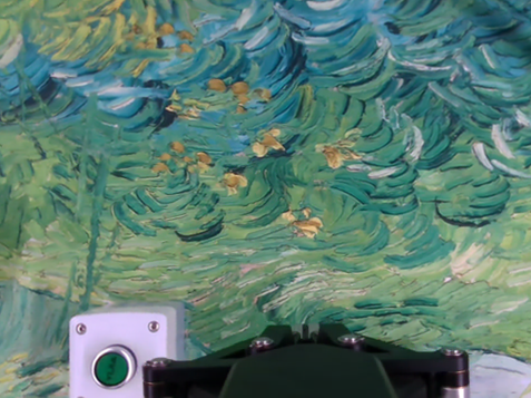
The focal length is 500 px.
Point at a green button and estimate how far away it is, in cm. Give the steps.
Position in the image: (110, 366)
Endpoints: (94, 369), (128, 369)
Span in pixels = 128 - 94 = 34 px
Physical span ~ 2.4 cm
Distance from the camera = focal length * physical span / span in pixels = 500 * 2.4 / 34 = 35.3 cm
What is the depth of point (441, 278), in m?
0.461
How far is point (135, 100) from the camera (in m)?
0.456
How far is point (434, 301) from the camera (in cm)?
45.9
